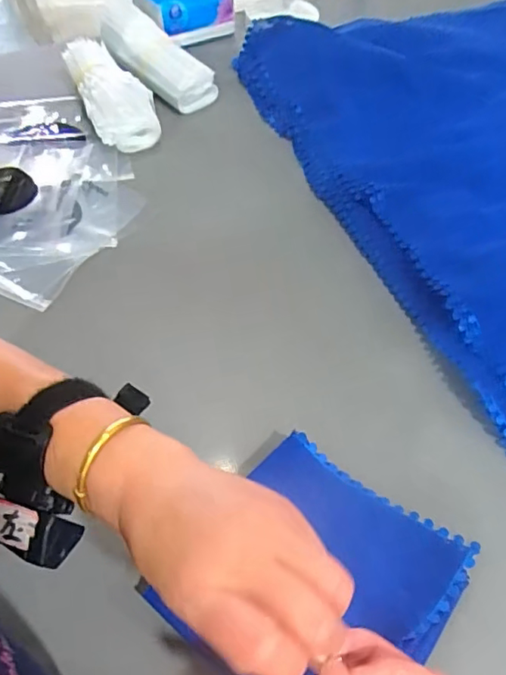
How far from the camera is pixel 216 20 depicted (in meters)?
0.929

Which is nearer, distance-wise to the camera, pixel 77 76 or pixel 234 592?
pixel 234 592

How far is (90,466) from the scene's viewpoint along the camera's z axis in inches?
11.54

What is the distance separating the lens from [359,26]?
0.898 m

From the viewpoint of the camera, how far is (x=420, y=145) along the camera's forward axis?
2.357 ft

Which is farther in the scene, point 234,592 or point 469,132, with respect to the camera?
point 469,132

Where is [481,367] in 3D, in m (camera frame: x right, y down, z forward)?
(0.220, 0.032, 0.502)

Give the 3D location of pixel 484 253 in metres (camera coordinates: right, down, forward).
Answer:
(0.248, -0.085, 0.573)

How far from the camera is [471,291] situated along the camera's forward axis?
53.8cm

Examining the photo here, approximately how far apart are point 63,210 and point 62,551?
1.524ft

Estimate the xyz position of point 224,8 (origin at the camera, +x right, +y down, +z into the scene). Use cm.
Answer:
(-4.1, -50.8, 92.6)

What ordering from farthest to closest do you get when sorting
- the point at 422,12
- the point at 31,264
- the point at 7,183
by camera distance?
the point at 422,12 → the point at 7,183 → the point at 31,264

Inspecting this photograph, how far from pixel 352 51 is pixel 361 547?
734mm

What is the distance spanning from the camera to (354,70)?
824 millimetres

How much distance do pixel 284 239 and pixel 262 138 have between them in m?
0.186

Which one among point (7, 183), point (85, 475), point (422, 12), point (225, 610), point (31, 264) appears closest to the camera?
point (225, 610)

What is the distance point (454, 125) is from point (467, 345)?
37.8cm

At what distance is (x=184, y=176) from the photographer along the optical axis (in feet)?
2.334

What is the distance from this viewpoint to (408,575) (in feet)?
1.294

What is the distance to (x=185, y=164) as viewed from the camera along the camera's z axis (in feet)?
2.417

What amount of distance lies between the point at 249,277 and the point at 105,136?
25.9 cm

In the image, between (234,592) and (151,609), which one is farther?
(151,609)

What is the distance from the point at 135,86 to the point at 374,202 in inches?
13.28
